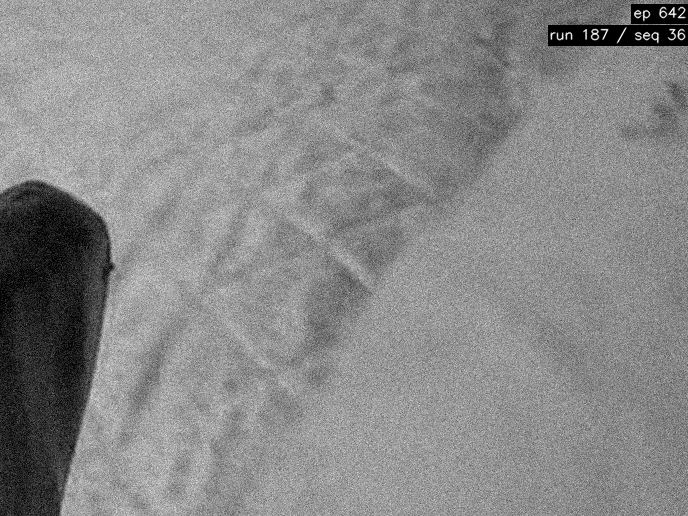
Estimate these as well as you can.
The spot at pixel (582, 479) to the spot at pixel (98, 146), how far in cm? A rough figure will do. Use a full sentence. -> Measured in 3D, the distance from the spot at pixel (582, 479) to the spot at pixel (98, 146) is 65 cm.
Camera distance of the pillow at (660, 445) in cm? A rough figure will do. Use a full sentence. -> The distance between the camera and the pillow at (660, 445) comes out to 28 cm.
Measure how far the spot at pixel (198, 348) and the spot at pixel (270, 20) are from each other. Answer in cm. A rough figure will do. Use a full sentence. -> The estimated distance from the spot at pixel (270, 20) to the spot at pixel (198, 348) is 54 cm.
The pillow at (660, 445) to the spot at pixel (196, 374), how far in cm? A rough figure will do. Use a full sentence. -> The straight-line distance between the pillow at (660, 445) and the spot at pixel (196, 374) is 35 cm.
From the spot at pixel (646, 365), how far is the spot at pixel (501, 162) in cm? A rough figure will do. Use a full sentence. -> The actual distance between the spot at pixel (646, 365) and the spot at pixel (501, 162) is close to 17 cm.
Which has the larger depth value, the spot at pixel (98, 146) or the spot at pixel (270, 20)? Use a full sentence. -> Comparing the spot at pixel (270, 20) and the spot at pixel (98, 146), the more distant object is the spot at pixel (270, 20).
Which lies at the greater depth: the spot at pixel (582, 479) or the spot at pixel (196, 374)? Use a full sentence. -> Comparing the spot at pixel (196, 374) and the spot at pixel (582, 479), the more distant object is the spot at pixel (196, 374).
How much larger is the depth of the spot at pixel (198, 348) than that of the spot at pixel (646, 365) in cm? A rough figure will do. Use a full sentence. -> Taking the spot at pixel (646, 365) as the reference, the spot at pixel (198, 348) is farther away by 29 cm.
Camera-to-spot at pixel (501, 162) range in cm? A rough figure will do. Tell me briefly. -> The spot at pixel (501, 162) sits 45 cm from the camera.
